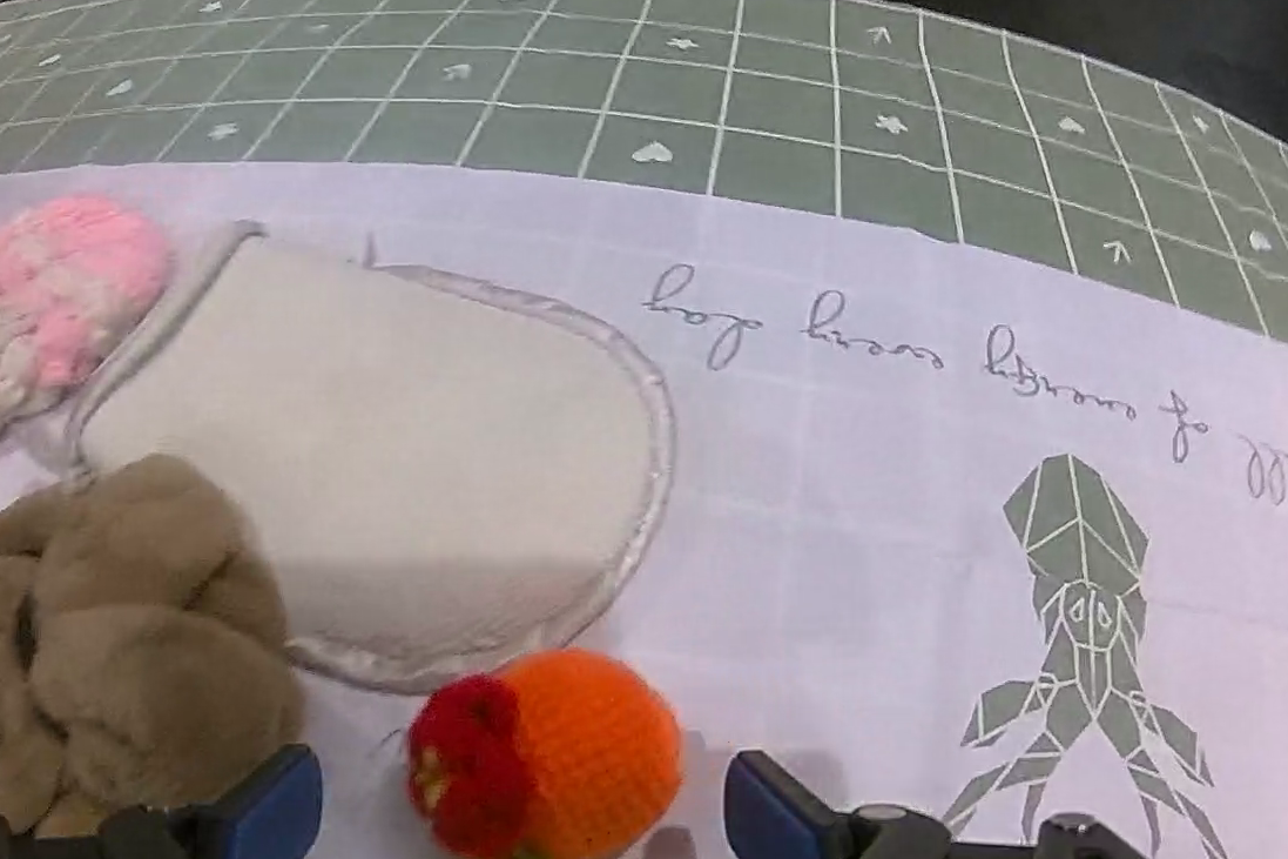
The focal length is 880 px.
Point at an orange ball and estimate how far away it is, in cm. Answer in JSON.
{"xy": [565, 764], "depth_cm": 15.2}
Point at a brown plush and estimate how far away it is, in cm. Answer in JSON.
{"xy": [60, 656], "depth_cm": 15.5}
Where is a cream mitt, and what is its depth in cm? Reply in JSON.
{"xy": [375, 458], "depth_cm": 23.6}
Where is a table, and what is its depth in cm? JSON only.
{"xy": [658, 71], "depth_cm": 33.9}
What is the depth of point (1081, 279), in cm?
26.5
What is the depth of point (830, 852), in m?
0.10
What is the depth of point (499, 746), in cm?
15.2
